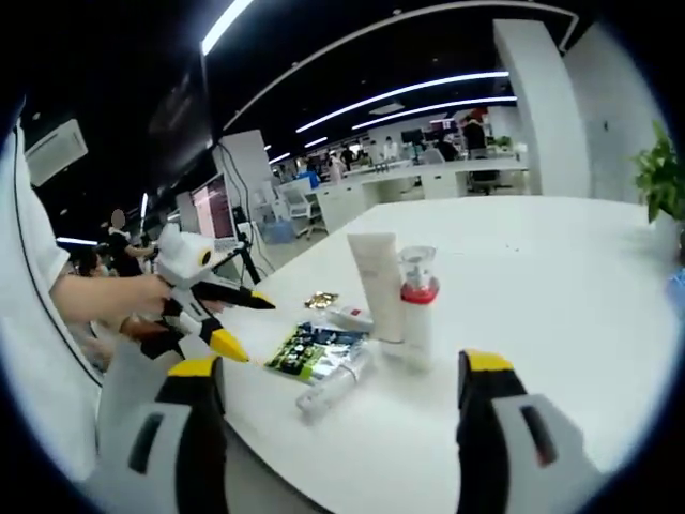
less depth (the spot at pixel (x=421, y=145) vs the sachet at (x=310, y=351)): The sachet at (x=310, y=351)
the spot at pixel (x=366, y=159) depth: 5.09 m
3D distance between the sachet at (x=310, y=351) and the spot at pixel (x=276, y=184): 4.15 m
sensor-to-spot at pixel (x=410, y=86) distance: 3.48 m
the spot at pixel (x=301, y=285) depth estimate: 0.60 m
the spot at pixel (x=209, y=366) range from camera: 0.08 m
distance camera to the spot at pixel (x=374, y=194): 2.93 m
